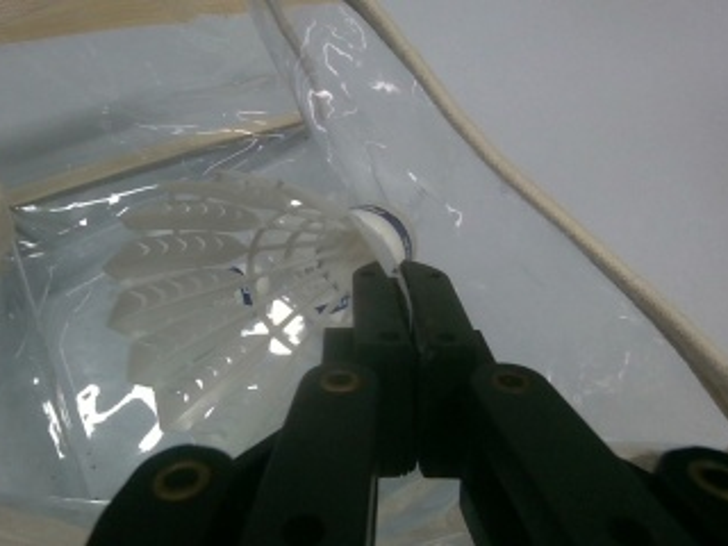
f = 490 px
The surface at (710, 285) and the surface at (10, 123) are 489 mm apart.
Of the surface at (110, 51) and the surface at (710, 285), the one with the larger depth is the surface at (710, 285).
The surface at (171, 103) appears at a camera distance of 308 mm.
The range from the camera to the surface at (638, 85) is 426 mm.
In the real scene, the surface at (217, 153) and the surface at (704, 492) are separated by 297 mm, point to point.
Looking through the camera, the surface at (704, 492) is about 56 mm away.
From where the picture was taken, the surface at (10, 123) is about 278 mm away.
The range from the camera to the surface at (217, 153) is 304 mm.
